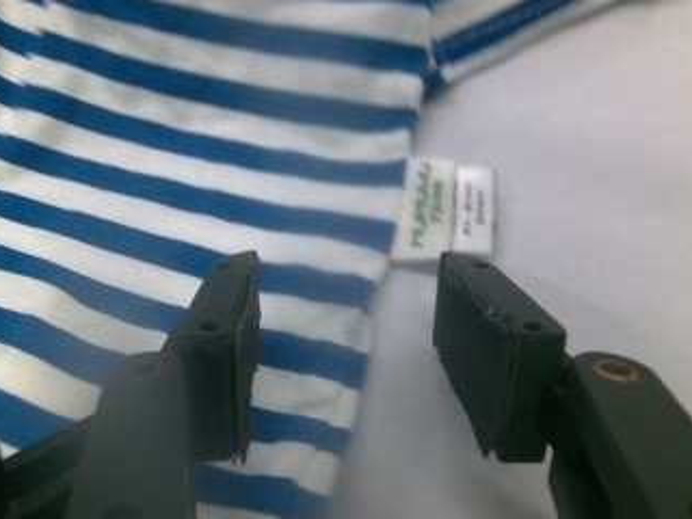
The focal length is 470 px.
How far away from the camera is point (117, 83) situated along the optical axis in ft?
0.580

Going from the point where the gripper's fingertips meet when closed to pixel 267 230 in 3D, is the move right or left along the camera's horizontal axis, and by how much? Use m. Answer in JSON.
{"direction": "left", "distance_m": 0.023}

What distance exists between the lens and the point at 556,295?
12.6 centimetres

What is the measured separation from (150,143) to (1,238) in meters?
0.059

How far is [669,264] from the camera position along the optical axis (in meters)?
0.128

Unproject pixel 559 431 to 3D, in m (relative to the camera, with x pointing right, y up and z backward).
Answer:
(0.031, -0.025, -0.072)

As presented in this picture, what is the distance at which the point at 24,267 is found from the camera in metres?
0.141

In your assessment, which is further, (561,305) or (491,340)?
(561,305)

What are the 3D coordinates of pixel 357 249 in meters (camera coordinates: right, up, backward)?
(0.003, 0.003, -0.137)

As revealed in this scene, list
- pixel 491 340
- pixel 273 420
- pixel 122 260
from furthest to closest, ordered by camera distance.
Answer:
1. pixel 122 260
2. pixel 273 420
3. pixel 491 340

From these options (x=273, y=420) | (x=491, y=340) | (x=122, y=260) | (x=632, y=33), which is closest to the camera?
(x=491, y=340)

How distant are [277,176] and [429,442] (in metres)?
0.090

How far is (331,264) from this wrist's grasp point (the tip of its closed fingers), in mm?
23

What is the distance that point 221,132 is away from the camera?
0.162m

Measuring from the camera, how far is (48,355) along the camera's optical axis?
126mm

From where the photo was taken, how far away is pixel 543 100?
0.157 meters

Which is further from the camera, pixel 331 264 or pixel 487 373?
pixel 331 264

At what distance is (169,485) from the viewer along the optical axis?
0.047 metres

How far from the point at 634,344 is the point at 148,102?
0.569 feet

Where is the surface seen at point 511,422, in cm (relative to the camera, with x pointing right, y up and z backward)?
(2.6, -2.6, -7.6)

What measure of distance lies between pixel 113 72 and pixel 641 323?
197mm

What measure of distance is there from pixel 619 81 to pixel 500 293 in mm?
114

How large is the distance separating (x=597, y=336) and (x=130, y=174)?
0.149m

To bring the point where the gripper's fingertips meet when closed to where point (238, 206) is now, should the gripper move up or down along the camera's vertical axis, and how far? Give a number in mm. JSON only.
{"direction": "up", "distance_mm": 23}

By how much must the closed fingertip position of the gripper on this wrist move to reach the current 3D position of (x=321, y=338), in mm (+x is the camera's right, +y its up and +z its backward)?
(-6, -15, -13)

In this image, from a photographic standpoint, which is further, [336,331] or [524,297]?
[336,331]

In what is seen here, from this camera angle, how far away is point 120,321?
13.0 centimetres
